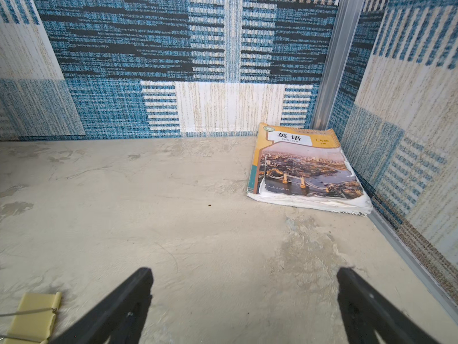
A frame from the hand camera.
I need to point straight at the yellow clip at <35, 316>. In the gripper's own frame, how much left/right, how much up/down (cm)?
Left by 18.2 cm, down by 9.1 cm
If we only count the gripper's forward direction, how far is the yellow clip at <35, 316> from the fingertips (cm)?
About 3.3 cm
